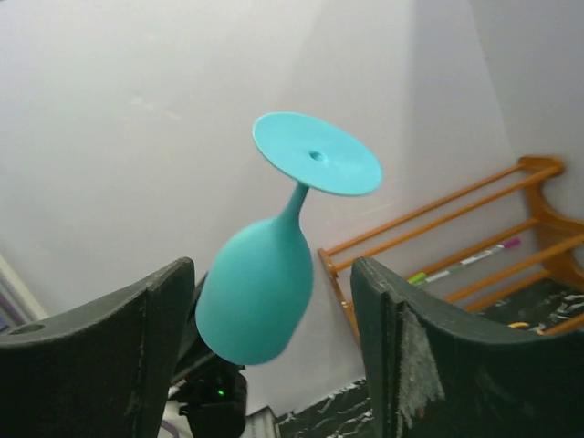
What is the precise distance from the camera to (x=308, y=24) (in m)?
0.662

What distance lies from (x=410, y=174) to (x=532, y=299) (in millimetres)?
387

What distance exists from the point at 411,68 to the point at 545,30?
21.9cm

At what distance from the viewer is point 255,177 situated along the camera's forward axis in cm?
71.3

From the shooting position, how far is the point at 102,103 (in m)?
0.644

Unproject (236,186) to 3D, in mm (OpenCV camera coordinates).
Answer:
(-111, -71, 712)

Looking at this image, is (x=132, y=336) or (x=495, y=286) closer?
(x=132, y=336)

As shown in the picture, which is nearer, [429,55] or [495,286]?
[429,55]

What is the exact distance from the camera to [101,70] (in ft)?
2.074

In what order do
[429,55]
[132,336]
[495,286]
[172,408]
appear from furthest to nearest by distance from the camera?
[495,286] > [429,55] > [172,408] > [132,336]

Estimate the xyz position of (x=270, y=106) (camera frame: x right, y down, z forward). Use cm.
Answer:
(-4.2, -22.2, 68.5)

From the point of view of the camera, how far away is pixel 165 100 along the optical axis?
659 mm

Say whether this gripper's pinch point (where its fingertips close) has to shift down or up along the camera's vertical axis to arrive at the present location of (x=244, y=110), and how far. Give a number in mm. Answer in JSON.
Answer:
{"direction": "up", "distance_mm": 228}

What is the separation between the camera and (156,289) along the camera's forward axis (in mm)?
102

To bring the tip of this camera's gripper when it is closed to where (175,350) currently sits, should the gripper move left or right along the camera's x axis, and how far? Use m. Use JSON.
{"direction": "left", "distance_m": 0.031}

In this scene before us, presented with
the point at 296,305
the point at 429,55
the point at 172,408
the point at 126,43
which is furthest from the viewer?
the point at 429,55

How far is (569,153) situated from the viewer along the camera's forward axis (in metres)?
0.658

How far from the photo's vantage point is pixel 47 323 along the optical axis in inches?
3.08

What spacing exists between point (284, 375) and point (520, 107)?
754mm

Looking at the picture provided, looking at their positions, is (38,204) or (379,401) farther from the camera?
(38,204)

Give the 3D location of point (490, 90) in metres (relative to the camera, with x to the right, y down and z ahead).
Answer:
(0.411, -0.273, 0.739)

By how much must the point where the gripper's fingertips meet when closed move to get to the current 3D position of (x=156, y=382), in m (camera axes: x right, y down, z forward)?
(-0.031, 0.029, -0.048)

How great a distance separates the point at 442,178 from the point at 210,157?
0.485 metres

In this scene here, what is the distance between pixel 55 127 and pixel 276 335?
0.626 m

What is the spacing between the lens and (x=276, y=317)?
0.776 feet

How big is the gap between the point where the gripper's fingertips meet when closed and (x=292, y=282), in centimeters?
8.4

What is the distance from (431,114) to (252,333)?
2.131 feet
